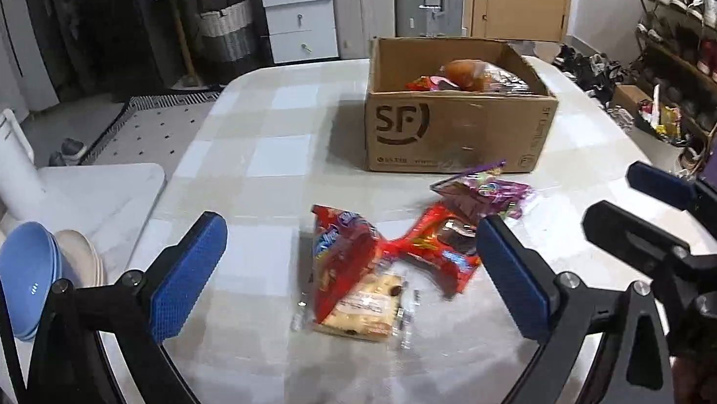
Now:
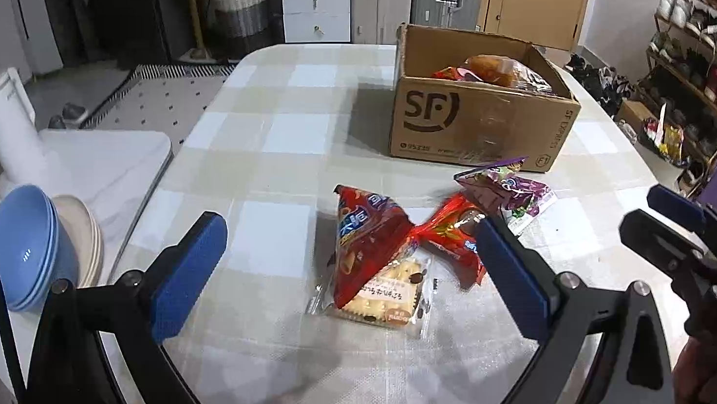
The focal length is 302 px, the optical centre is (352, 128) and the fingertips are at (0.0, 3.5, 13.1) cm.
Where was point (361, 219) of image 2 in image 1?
[333, 237]
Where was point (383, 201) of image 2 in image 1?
[352, 219]
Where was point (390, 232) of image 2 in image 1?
[357, 249]
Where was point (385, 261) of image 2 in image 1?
[355, 277]
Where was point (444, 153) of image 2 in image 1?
[422, 163]
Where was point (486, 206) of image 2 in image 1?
[468, 213]
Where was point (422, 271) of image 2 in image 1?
[402, 283]
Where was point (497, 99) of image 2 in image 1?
[468, 105]
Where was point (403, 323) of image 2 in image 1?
[383, 336]
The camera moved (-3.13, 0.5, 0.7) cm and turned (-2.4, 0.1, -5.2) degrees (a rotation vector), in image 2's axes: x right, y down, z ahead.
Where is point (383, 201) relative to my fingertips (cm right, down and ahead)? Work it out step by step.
Match in image 1: (352, 219)
Lens distortion: small
Without the rotation = (352, 219) rotated by (2.4, -0.1, 5.2) degrees = (344, 205)
Disparity in x = 344 - 383 = -39 px
Pixels from centre = 344 - 352 = -8 px
Depth = (focal length * move right - pixels from centre * move ahead) / disparity = (302 * (-3.13) - (-8) * 0.7) / (-39) = (-945.26 - (-5.6)) / (-39) = -939.66 / (-39) = 24.1 cm
Right of the camera ~ 2.5 cm
Down from the camera ~ 6.0 cm
Offset = (right, down, depth) - fingertips = (2.5, 6.0, 24.1) - (0.0, 3.5, 13.1) = (2.5, 2.5, 11.0) cm
Between the fingers? no
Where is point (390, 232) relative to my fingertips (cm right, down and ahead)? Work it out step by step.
Match in image 1: (357, 249)
Lens distortion: small
Without the rotation = (357, 249) rotated by (2.4, -0.1, 5.2) degrees = (346, 235)
Disparity in x = 346 - 390 = -44 px
Pixels from centre = 346 - 352 = -6 px
Depth = (focal length * move right - pixels from centre * move ahead) / disparity = (302 * (-3.13) - (-6) * 0.7) / (-44) = (-945.26 - (-4.2)) / (-44) = -941.06 / (-44) = 21.4 cm
Right of the camera ~ 2.8 cm
Down from the camera ~ 7.7 cm
Offset = (right, down, depth) - fingertips = (2.8, 7.7, 21.4) - (0.0, 3.5, 13.1) = (2.8, 4.2, 8.3) cm
Between the fingers? no
